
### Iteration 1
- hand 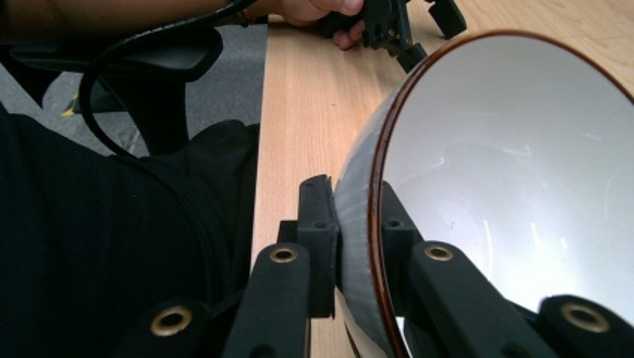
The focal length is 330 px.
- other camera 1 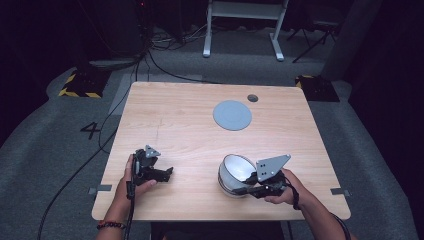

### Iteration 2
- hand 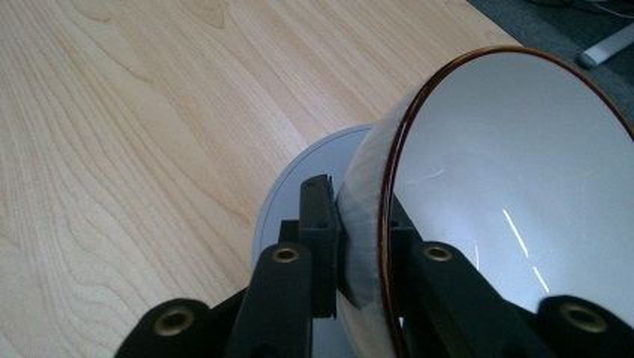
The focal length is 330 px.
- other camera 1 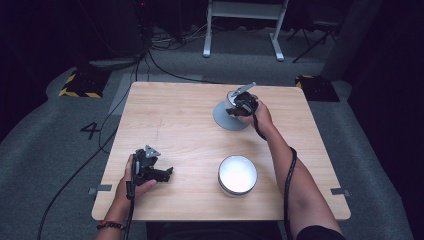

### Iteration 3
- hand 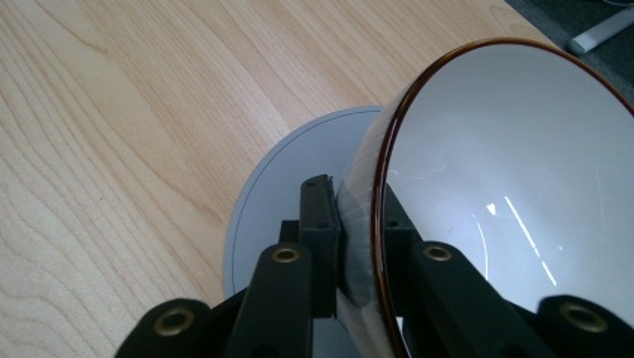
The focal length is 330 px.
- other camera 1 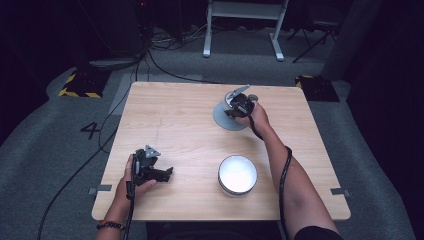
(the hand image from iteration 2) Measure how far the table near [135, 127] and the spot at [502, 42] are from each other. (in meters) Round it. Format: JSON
{"estimate_m": 0.27}
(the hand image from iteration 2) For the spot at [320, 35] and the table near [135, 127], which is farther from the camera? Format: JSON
{"estimate": "spot at [320, 35]"}
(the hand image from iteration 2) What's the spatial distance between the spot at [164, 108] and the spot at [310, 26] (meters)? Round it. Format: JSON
{"estimate_m": 0.12}
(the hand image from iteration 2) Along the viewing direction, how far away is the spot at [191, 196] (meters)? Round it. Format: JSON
{"estimate_m": 0.18}
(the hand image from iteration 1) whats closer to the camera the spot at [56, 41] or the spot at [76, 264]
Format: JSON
{"estimate": "spot at [76, 264]"}
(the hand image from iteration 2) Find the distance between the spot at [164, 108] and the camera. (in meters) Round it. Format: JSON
{"estimate_m": 0.20}
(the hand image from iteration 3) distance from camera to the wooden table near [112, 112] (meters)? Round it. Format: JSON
{"estimate_m": 0.16}
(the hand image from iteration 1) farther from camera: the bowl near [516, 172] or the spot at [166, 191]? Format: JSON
{"estimate": "spot at [166, 191]"}
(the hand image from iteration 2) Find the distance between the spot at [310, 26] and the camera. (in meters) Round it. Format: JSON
{"estimate_m": 0.24}
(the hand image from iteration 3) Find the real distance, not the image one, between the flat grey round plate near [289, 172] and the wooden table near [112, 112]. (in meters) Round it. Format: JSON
{"estimate_m": 0.09}
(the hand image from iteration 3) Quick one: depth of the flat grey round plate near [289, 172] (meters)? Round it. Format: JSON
{"estimate_m": 0.16}
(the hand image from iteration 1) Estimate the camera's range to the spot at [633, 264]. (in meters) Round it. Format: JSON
{"estimate_m": 0.13}
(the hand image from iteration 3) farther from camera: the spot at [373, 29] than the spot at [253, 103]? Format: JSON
{"estimate": true}
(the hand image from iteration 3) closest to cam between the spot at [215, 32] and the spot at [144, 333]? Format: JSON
{"estimate": "spot at [144, 333]"}
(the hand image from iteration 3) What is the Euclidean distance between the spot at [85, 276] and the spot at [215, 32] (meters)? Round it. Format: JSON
{"estimate_m": 0.14}
